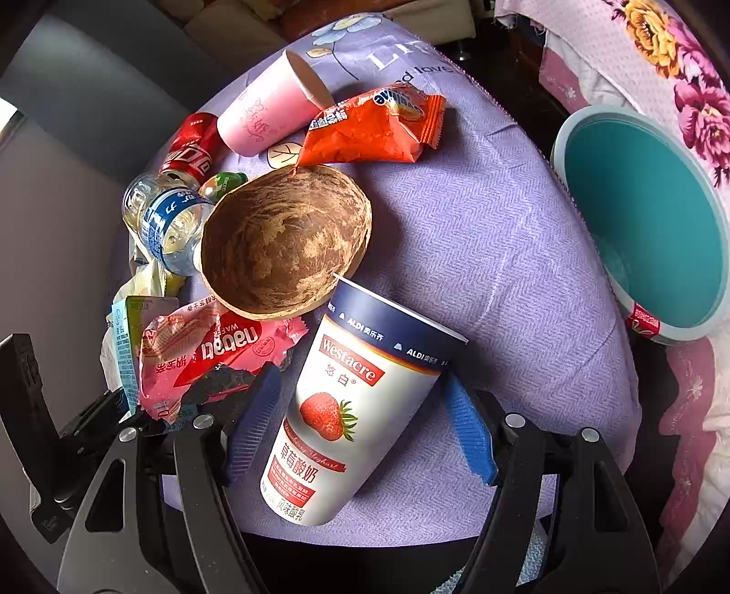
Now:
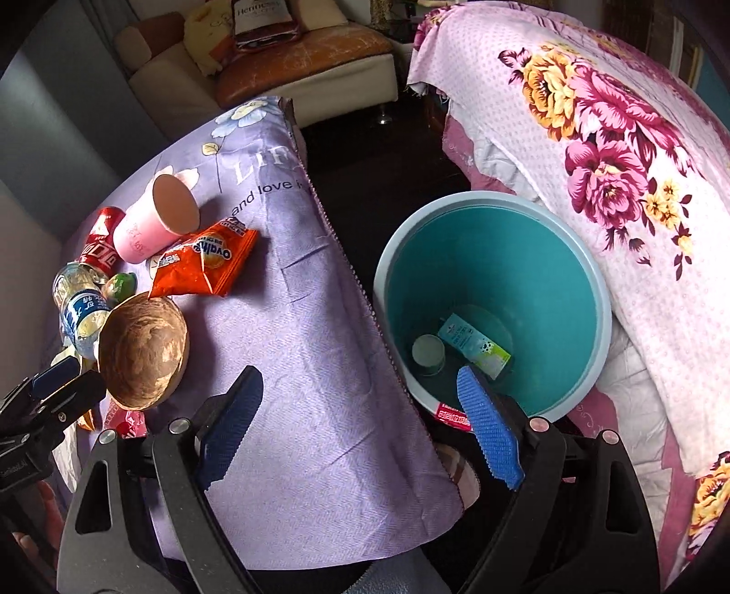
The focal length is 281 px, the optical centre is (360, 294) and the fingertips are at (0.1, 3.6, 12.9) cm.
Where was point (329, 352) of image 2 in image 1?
[568, 223]
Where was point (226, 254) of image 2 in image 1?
[418, 110]
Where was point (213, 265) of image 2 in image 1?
[409, 117]
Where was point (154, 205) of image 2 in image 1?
[291, 70]
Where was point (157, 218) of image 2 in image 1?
[295, 85]
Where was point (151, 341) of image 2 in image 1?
[285, 234]
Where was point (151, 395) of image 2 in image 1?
[293, 301]
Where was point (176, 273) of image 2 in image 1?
[341, 135]
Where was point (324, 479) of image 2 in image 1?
[578, 384]
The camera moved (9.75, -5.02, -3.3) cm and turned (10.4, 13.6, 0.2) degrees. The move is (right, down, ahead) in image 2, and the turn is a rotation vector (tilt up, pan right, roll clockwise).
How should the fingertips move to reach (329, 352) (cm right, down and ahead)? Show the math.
In image 1: (568, 223)
Lens distortion: too large to triangulate
Estimated depth: about 17.3 cm
Right of the camera = (x - centre x) * depth / focal length = (329 - 360) * 17.3 / 281 = -1.9 cm
Down from the camera = (y - centre y) * depth / focal length = (352 - 294) * 17.3 / 281 = 3.6 cm
From the fingertips = (right, down, depth) - fingertips = (-1.9, 3.6, 17.3) - (0.1, 3.6, 12.9) = (-2.0, 0.0, 4.4) cm
Between the fingers? no
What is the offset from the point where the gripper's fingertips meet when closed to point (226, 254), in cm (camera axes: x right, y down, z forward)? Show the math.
In image 1: (418, 110)
Lens distortion: too large to triangulate
Estimated depth: about 18.8 cm
Right of the camera: about -9.9 cm
Down from the camera: about -2.9 cm
From the fingertips = (right, down, depth) - fingertips = (-9.9, -2.9, 18.8) - (0.1, 3.6, 12.9) = (-10.0, -6.5, 5.9) cm
Between the fingers? no
